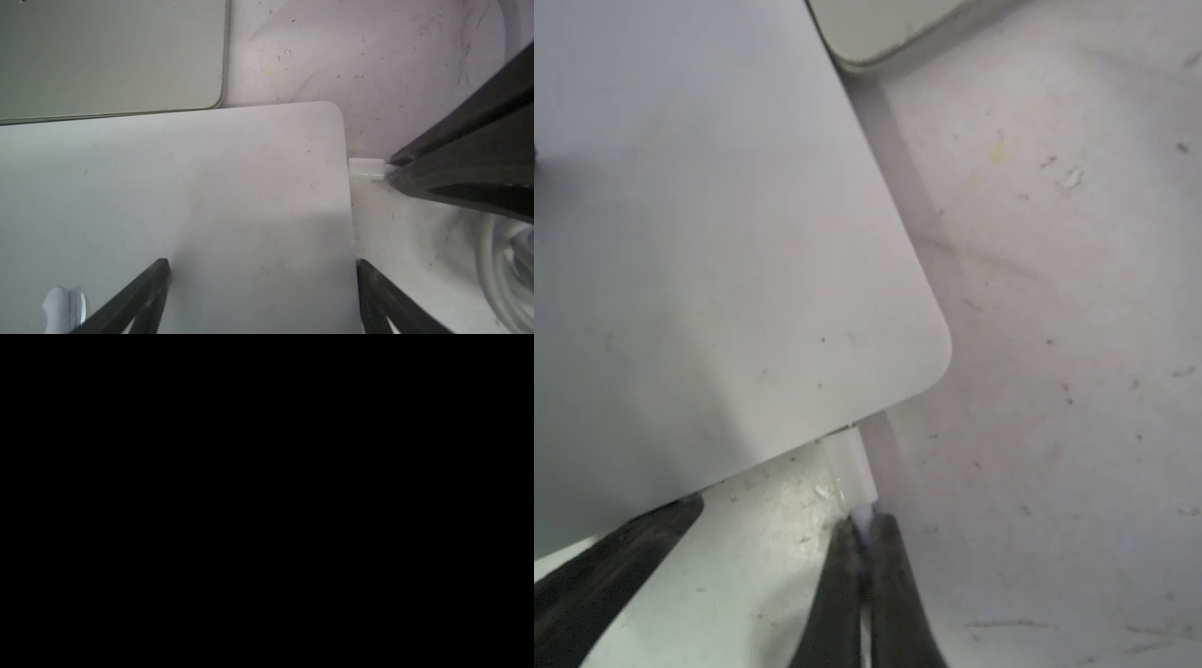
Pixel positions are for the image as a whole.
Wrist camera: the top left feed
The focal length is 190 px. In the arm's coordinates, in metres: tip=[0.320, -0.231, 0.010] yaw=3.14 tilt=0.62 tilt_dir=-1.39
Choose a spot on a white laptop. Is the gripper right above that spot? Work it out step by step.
White laptop: at (202, 187)
Where the gripper would land: (264, 269)
Error right in the picture ≈ -0.031 m
Error up in the picture ≈ 0.039 m
Picture right, in the arm's axes = (cos(yaw), sin(yaw)) = (cos(3.14), sin(3.14)) = (-1.000, 0.002)
Picture up, in the arm's axes = (-sin(yaw), cos(yaw)) = (-0.002, -1.000)
Move = error right × picture right + error up × picture up = -0.031 × (-1.000, 0.002) + 0.039 × (-0.002, -1.000) = (0.031, -0.039) m
Target = tip + move = (0.320, -0.231) + (0.031, -0.039) = (0.351, -0.270) m
Distance to move = √(0.031² + (-0.039)²) = 0.050 m
Lined up (within 0.02 m)? 0.050 ≥ 0.02, so no
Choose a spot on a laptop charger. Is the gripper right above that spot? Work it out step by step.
Laptop charger: at (366, 169)
Where the gripper would land: (264, 269)
Error right in the picture ≈ 0.052 m
Error up in the picture ≈ 0.047 m
Picture right, in the arm's axes = (cos(yaw), sin(yaw)) = (cos(3.14), sin(3.14)) = (-1.000, 0.002)
Picture up, in the arm's axes = (-sin(yaw), cos(yaw)) = (-0.002, -1.000)
Move = error right × picture right + error up × picture up = 0.052 × (-1.000, 0.002) + 0.047 × (-0.002, -1.000) = (-0.052, -0.047) m
Target = tip + move = (0.320, -0.231) + (-0.052, -0.047) = (0.268, -0.278) m
Distance to move = √((-0.052)² + (-0.047)²) = 0.070 m
Lined up (within 0.02 m)? 0.070 ≥ 0.02, so no
